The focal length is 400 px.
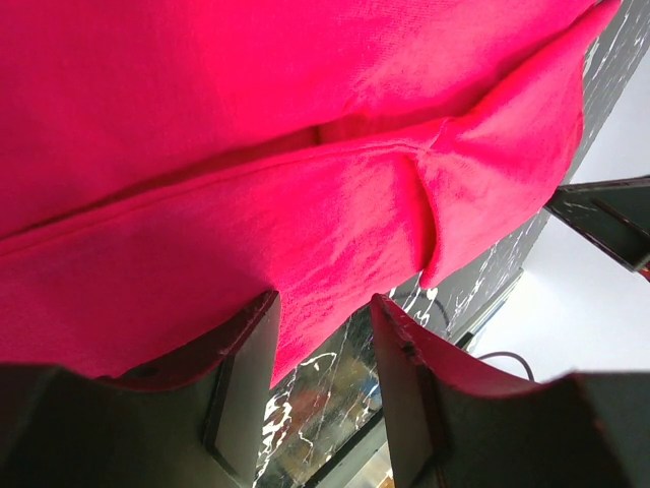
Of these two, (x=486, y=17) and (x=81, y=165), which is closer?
(x=81, y=165)

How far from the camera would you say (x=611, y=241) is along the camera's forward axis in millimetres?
275

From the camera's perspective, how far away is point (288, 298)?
143 mm

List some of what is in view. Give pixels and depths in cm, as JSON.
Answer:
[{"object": "red cloth", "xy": [254, 153], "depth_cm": 10.1}]

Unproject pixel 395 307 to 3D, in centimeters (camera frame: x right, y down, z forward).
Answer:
(2.2, 1.9, 12.4)

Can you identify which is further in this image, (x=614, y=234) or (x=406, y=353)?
(x=614, y=234)

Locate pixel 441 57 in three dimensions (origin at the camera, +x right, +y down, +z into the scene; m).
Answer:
(0.041, -0.067, 0.139)

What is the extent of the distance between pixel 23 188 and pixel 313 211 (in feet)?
0.253

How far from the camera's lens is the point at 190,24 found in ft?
0.239

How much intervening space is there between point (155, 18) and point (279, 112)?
3.6 cm

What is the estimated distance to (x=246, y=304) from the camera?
128mm

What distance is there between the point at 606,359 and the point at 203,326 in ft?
2.646

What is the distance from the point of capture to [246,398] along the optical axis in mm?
89

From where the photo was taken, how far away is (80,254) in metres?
0.081

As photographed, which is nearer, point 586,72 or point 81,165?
point 81,165

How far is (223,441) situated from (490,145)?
0.548 ft

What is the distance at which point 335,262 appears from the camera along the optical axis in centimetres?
15.1

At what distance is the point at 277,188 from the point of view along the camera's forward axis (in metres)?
0.111
